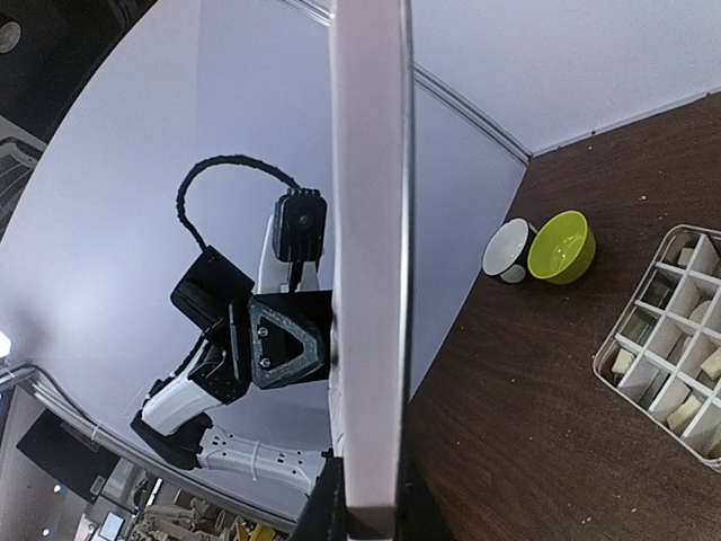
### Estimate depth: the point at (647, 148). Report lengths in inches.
Around 18.2 inches

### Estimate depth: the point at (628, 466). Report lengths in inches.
Around 10.9 inches

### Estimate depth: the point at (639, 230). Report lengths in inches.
Around 16.5 inches

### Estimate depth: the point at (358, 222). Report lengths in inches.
Around 2.1 inches

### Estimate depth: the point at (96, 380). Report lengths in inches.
Around 24.1 inches

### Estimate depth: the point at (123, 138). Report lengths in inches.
Around 24.8 inches

